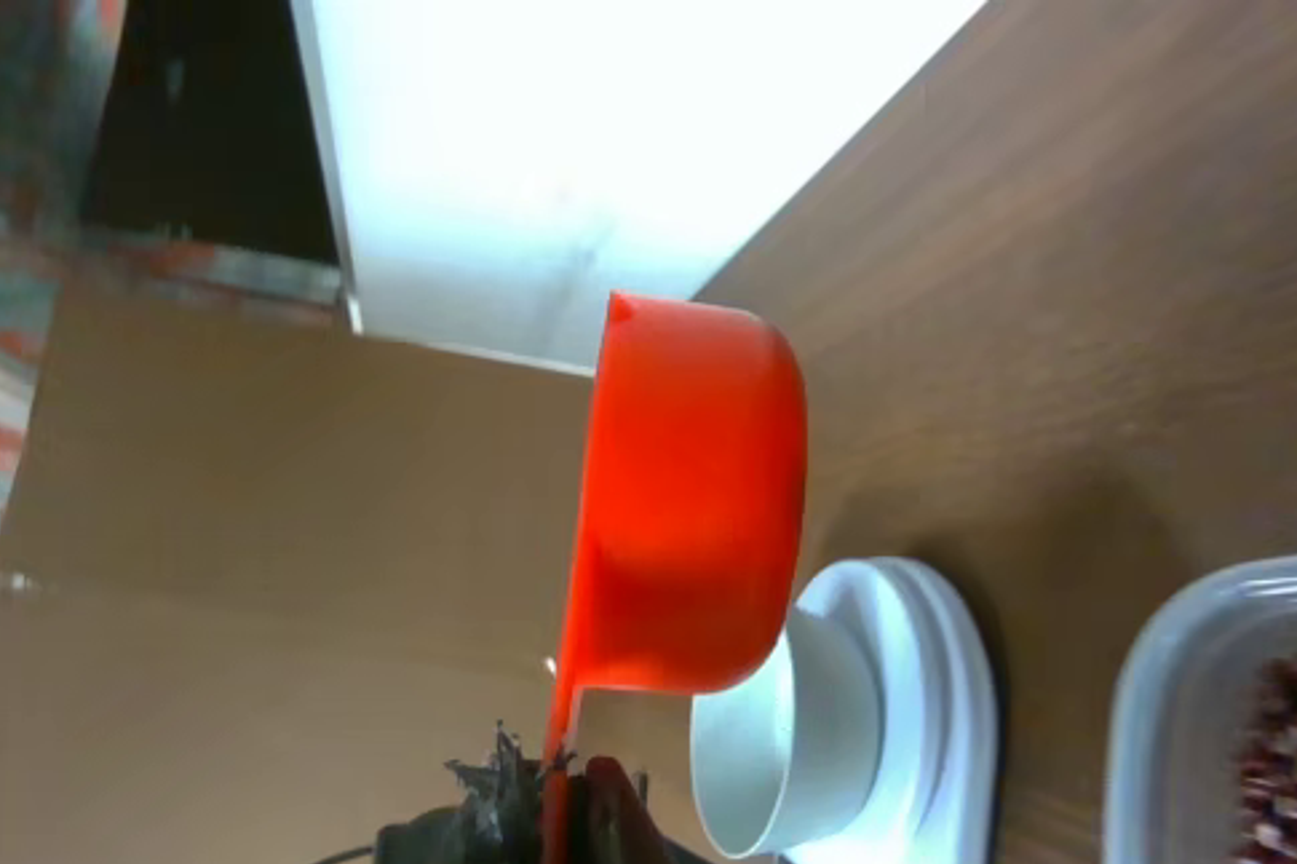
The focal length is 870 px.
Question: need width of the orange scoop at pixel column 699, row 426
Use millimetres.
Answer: 29 millimetres

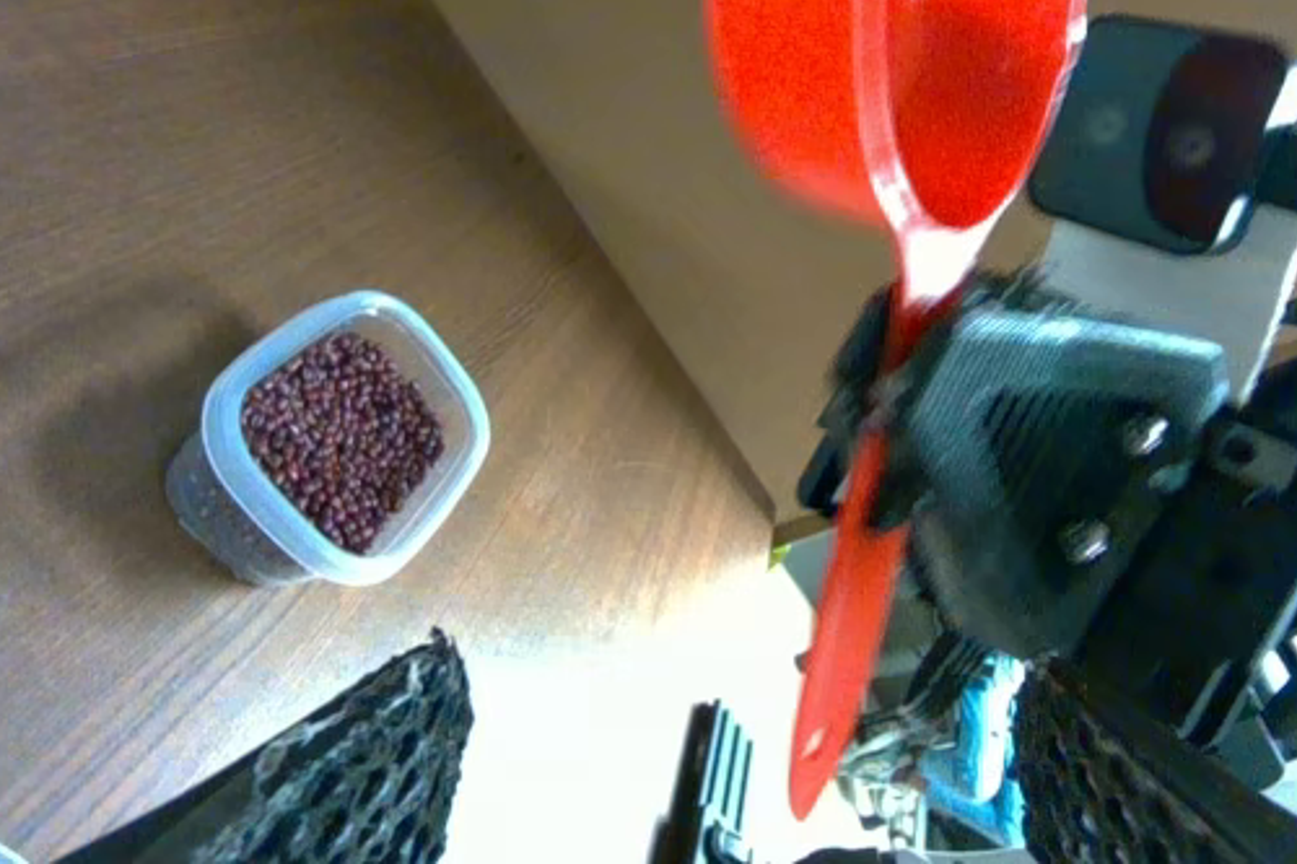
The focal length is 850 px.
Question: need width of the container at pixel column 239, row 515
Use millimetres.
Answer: 158 millimetres

